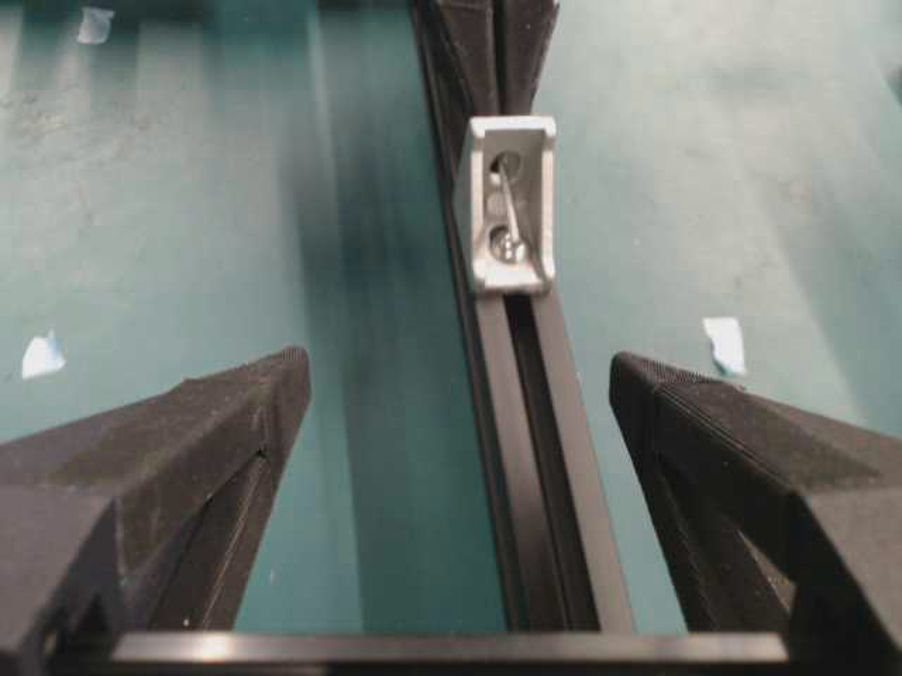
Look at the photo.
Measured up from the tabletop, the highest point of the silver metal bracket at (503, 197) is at 6 cm.
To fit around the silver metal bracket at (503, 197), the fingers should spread 2 cm.
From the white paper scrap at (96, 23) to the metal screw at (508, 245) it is 17 cm.
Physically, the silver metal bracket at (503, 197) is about 4 cm in length.
